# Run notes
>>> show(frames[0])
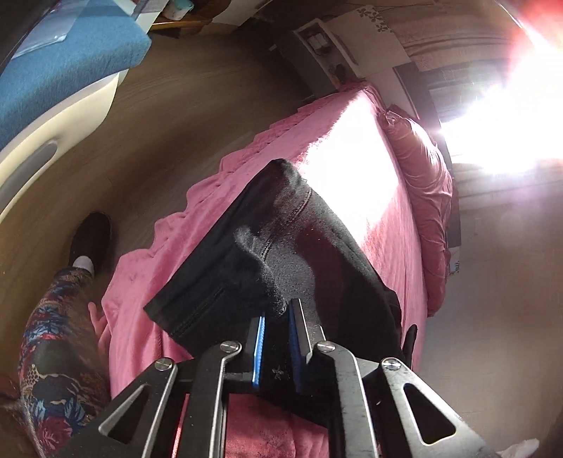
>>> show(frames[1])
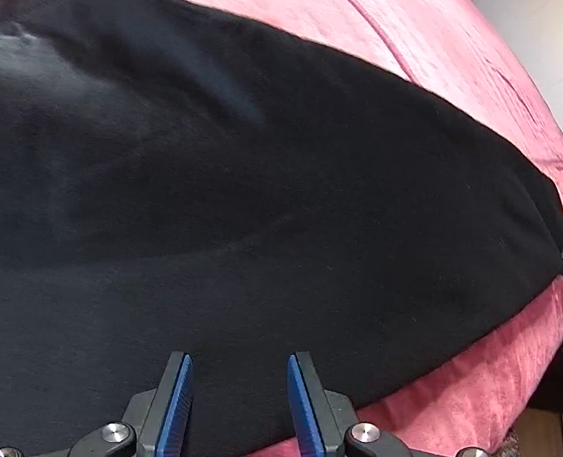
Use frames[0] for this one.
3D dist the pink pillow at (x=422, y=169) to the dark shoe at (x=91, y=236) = 52.8 in
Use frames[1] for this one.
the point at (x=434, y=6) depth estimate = 24.0 in
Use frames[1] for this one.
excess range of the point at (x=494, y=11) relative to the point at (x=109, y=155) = 60.6 in
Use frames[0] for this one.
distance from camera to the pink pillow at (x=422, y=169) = 34.8 in
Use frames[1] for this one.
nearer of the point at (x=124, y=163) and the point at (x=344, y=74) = the point at (x=124, y=163)
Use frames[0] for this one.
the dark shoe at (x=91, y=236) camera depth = 14.6 in
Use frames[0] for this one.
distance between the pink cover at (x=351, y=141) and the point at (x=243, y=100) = 26.8 in
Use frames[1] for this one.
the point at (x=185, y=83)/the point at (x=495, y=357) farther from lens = the point at (x=495, y=357)
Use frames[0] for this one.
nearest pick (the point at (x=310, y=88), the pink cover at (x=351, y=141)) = the pink cover at (x=351, y=141)
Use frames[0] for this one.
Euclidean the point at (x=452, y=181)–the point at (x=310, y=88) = 56.0 in
